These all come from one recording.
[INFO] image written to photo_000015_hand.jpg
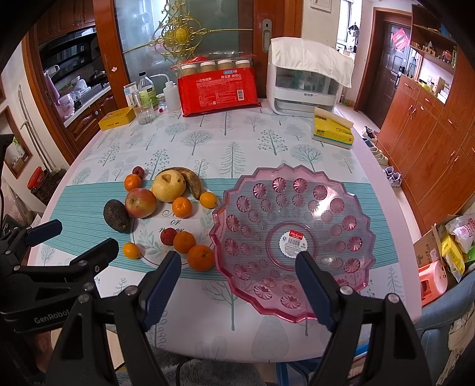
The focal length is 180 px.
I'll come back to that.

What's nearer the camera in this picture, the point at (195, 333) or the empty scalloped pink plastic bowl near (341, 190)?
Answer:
The point at (195, 333), I think.
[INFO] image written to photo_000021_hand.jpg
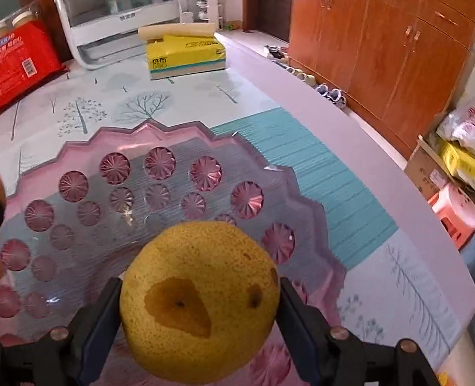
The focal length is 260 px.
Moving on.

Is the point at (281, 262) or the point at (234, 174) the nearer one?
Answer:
The point at (281, 262) is closest.
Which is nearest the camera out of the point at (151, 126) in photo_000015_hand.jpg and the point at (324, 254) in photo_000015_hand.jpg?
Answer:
The point at (324, 254) in photo_000015_hand.jpg sits closer.
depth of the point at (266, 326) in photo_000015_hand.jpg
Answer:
0.234 m or so.
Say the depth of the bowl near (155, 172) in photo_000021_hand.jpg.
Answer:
Roughly 0.220 m from the viewpoint.
